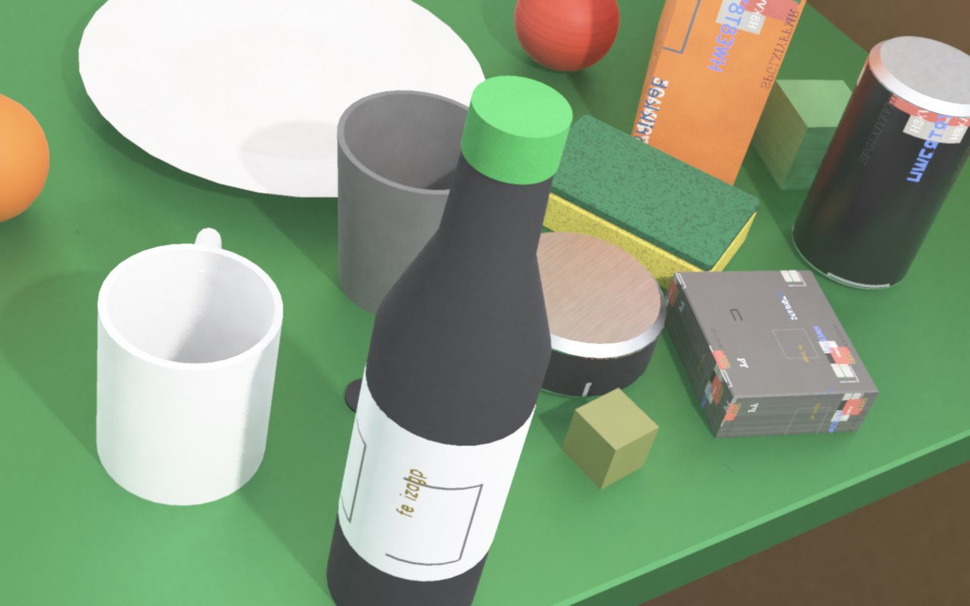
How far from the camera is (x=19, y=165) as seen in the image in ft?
2.083

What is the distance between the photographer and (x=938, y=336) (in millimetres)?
740

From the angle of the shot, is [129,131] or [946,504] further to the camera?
[946,504]

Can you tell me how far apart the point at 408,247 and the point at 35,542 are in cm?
20.2

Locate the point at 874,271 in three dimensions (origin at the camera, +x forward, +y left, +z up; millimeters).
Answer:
(743, -205, 17)

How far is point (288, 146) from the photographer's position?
2.444ft

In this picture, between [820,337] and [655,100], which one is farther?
[655,100]

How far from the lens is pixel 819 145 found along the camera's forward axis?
0.793 meters

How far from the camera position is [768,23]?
28.44 inches

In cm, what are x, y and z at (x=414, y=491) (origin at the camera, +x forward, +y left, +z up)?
(48.2, 2.4, -6.4)

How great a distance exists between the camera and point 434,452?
18.42 inches

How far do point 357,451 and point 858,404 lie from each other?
10.77 inches

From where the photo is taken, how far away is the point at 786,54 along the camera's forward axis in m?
0.924

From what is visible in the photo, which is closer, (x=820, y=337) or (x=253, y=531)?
(x=253, y=531)

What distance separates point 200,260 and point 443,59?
292mm

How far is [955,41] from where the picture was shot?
1.074 metres

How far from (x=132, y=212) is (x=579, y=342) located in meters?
0.230
